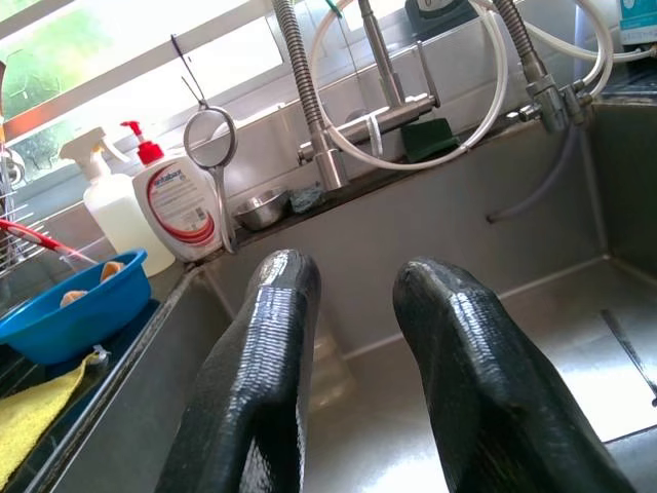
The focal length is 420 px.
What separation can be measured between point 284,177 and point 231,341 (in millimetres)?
502

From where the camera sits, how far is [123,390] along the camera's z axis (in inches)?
12.64

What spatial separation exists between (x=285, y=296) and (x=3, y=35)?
70.2cm

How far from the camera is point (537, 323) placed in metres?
0.510

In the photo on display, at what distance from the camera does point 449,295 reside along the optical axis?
7.4 centimetres

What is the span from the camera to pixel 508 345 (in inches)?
2.44

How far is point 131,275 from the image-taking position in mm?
423

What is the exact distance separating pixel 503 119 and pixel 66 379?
0.542 m

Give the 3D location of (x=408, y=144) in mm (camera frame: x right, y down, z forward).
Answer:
(98, -130, 536)

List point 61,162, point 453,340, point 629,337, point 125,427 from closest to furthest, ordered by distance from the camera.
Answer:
point 453,340 → point 125,427 → point 629,337 → point 61,162

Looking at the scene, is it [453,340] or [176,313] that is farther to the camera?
[176,313]

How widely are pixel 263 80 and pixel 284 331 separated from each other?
588 mm

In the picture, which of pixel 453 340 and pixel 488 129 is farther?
pixel 488 129

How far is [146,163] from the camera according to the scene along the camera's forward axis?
20.04 inches

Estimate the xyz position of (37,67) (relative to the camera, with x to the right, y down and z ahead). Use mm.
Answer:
(-415, -250, 580)

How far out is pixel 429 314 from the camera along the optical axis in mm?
79

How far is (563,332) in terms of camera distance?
48.1 cm

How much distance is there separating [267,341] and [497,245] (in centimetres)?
53.3

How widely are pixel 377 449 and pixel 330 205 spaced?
283 mm

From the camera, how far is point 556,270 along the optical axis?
55.9 centimetres

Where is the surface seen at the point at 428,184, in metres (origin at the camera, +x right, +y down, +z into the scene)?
(0.119, -0.075, 0.514)

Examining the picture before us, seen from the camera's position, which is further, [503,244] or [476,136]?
[503,244]

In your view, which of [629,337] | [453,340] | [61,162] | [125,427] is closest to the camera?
[453,340]
